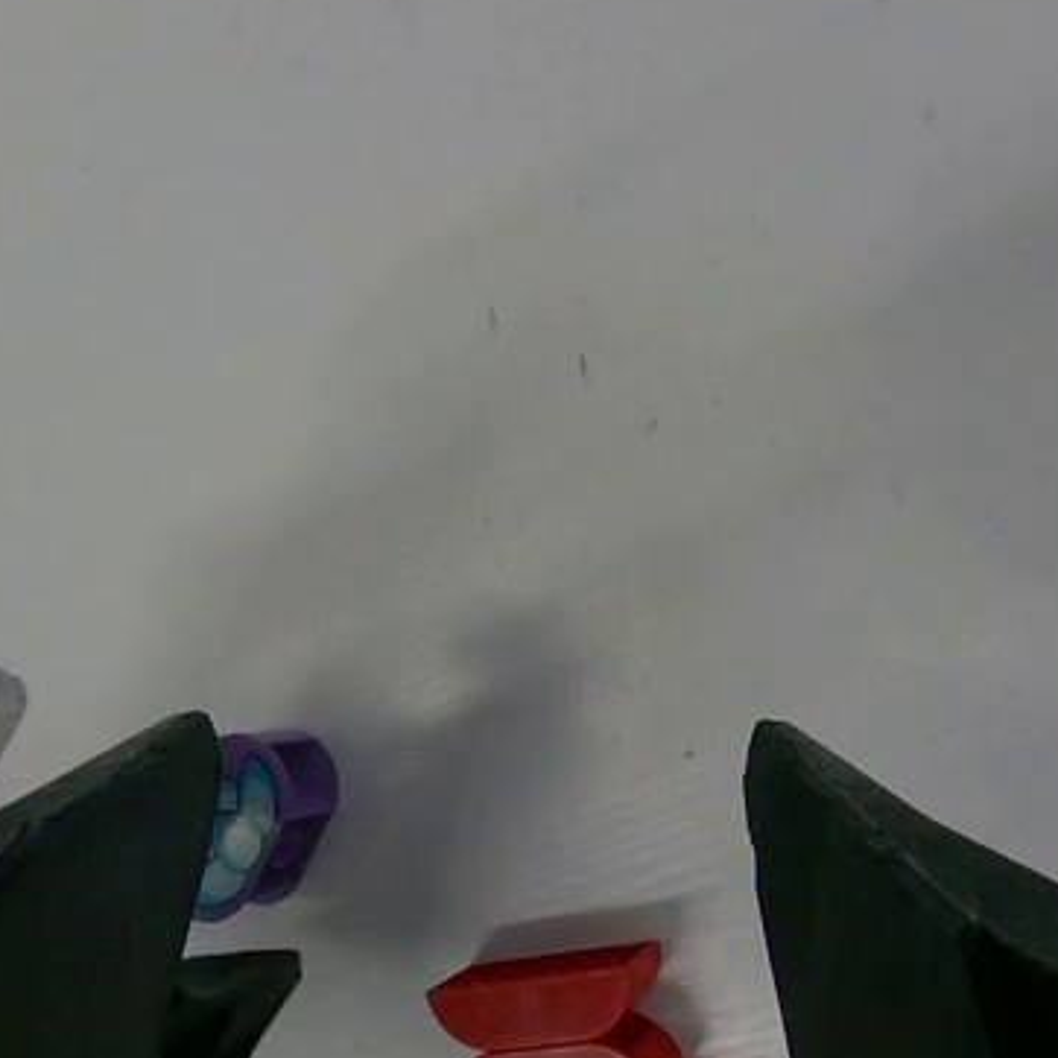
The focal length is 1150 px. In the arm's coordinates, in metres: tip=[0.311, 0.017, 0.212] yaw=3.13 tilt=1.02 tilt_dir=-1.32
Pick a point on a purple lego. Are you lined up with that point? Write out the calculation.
Purple lego: pixel (276, 773)
Going straight down, the gripper lands at: (778, 727)
Offset right in the image ~ -0.148 m
Offset up in the image ~ -0.015 m
Image right, in the arm's axes = (cos(yaw), sin(yaw)) = (cos(3.13), sin(3.13)) = (-1.000, 0.012)
Image up, in the arm's axes = (-sin(yaw), cos(yaw)) = (-0.012, -1.000)
Move = offset right * image right + offset up * image up = -0.148 * (-1.000, 0.012) + (-0.015) * (-0.012, -1.000) = (0.148, 0.013) m
Goal = tip + move = (0.311, 0.017) + (0.148, 0.013) = (0.459, 0.030) m
Distance to move = sqrt(0.148**2 + 0.013**2) = 0.149 m
Lined up (within 0.02 m)? 0.149 >= 0.02, so no
